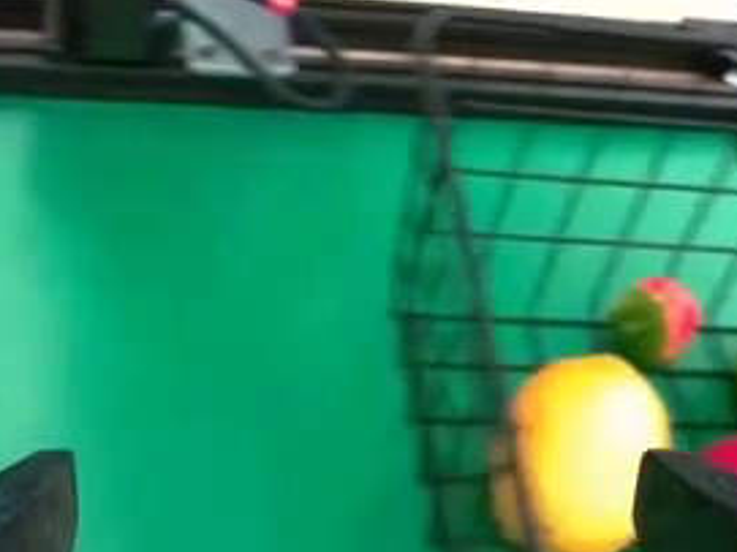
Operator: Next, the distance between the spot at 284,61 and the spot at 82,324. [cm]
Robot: 17.3 cm
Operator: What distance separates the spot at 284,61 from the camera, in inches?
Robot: 17.3 in
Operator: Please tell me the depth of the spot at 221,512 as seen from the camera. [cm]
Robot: 30.2 cm
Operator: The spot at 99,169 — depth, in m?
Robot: 0.395 m
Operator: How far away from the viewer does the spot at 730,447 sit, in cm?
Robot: 30.2 cm
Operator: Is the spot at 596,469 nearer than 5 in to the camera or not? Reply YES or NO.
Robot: NO
